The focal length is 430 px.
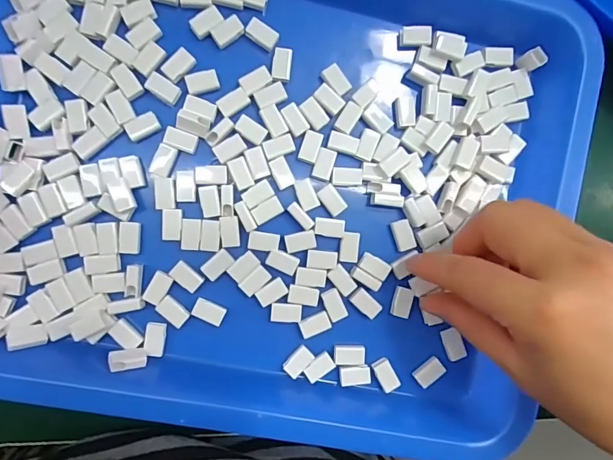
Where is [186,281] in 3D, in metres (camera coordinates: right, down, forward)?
(-0.067, 0.029, 0.240)

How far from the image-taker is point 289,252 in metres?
0.24

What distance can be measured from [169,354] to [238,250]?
70 millimetres

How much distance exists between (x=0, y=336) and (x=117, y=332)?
5.7 centimetres

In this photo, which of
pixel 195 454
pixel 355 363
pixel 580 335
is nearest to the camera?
pixel 580 335

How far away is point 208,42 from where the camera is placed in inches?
9.46

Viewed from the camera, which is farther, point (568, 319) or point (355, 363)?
point (355, 363)

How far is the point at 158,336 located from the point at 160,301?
0.065 feet

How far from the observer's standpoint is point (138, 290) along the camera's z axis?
0.23m

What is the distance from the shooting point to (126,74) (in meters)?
0.23

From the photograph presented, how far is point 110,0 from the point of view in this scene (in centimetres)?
23.0

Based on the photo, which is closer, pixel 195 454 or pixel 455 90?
pixel 195 454

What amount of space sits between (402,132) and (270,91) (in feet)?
0.27

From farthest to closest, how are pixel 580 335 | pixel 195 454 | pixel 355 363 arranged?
pixel 355 363 > pixel 195 454 > pixel 580 335

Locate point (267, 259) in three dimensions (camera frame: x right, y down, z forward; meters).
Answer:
(-0.022, 0.017, 0.245)

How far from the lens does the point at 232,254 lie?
0.24m

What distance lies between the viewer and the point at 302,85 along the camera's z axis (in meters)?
0.25

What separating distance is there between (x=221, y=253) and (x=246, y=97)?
89 mm

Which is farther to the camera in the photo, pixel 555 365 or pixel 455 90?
pixel 455 90

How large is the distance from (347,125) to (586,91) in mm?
133

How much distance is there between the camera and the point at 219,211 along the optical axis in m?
0.24

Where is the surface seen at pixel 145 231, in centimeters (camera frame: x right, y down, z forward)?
(-9.2, 0.1, 24.4)

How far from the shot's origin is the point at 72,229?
23.1 centimetres
